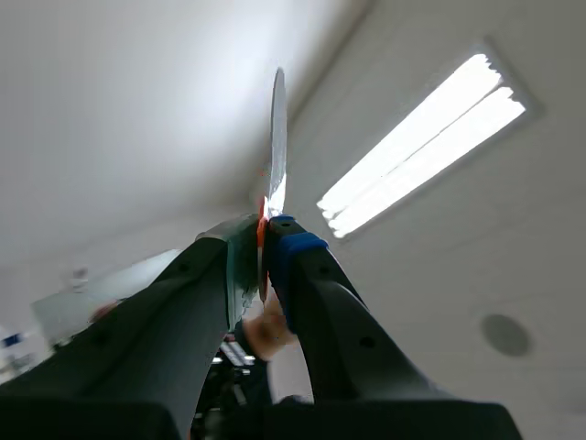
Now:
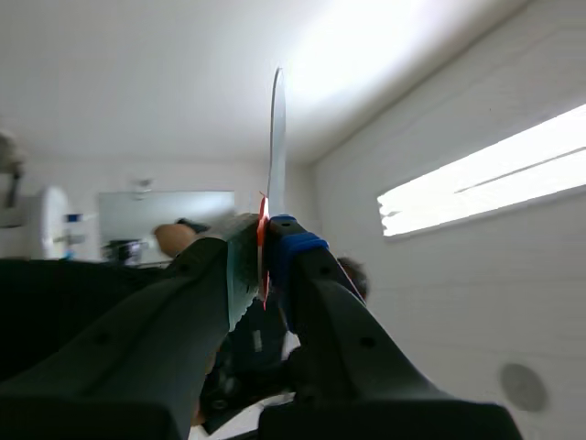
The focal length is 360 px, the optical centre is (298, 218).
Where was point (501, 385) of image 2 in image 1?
[489, 340]
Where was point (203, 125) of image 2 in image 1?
[118, 199]
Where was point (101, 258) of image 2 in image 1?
hidden
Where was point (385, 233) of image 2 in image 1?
[337, 235]
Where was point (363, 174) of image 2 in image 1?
[295, 188]
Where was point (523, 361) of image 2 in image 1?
[499, 312]
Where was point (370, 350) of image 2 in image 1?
on the gripper
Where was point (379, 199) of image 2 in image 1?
[319, 204]
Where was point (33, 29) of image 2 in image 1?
out of view
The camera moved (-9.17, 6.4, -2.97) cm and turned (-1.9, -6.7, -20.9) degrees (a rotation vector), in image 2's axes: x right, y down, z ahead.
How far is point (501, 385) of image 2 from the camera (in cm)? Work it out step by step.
Same point in image 1: (489, 340)
Lens distortion: small
Without the rotation = (489, 340) rotated by (1.9, 6.7, 20.9) degrees = (484, 405)
Disparity in y = 405 − 385 = 20 px
Pixels from centre = 405 − 218 = 187 px
Depth = (focal length × move down − pixels from centre × move ahead) ÷ disparity = (360 × 6.4 − 187 × (-2.97)) ÷ 20 = (2304 − (-555.39)) ÷ 20 = 2859.39 ÷ 20 = 143.0 cm
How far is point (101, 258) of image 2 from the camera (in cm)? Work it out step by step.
Same point in image 1: hidden, so can't triangulate
Depth ≈ 225.3 cm
